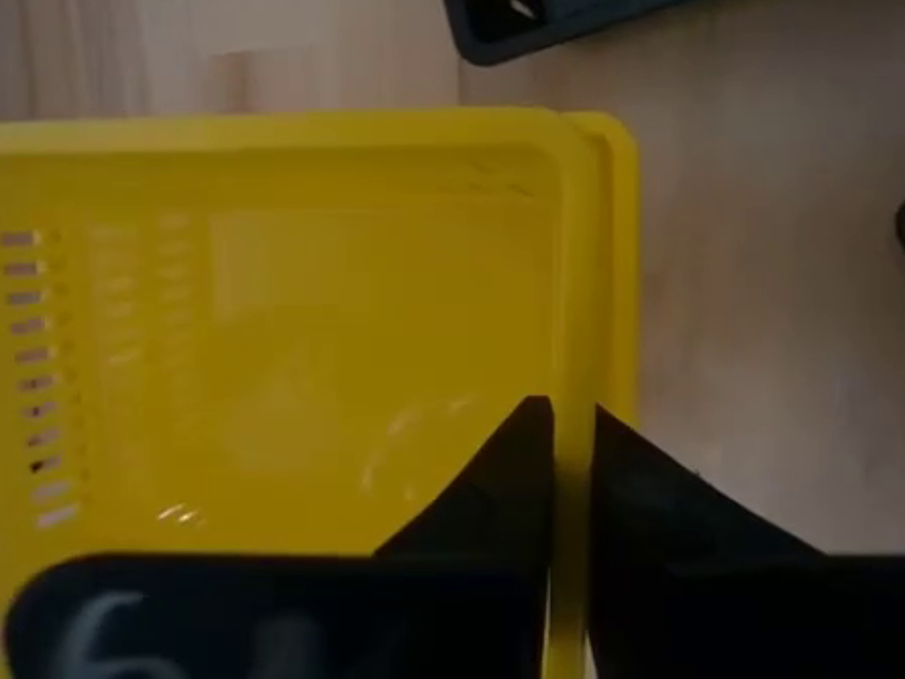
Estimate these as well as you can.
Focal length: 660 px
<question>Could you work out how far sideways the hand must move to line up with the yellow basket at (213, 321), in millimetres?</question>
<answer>94 millimetres left</answer>
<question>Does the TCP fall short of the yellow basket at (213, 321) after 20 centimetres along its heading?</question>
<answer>no</answer>
